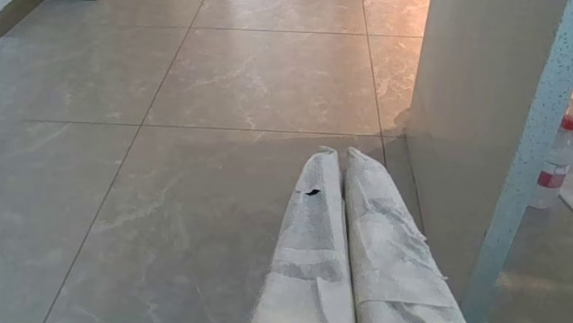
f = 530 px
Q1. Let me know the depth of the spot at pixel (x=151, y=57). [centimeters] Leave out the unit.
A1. 170.0

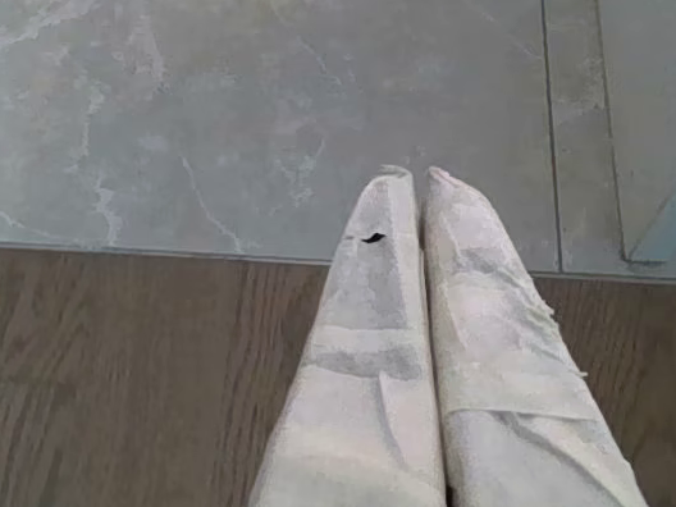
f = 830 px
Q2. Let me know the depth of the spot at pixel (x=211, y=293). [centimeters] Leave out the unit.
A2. 77.9

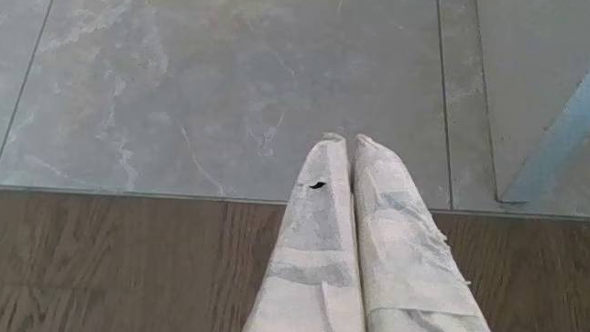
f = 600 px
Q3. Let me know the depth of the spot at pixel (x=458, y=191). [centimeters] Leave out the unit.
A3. 80.7

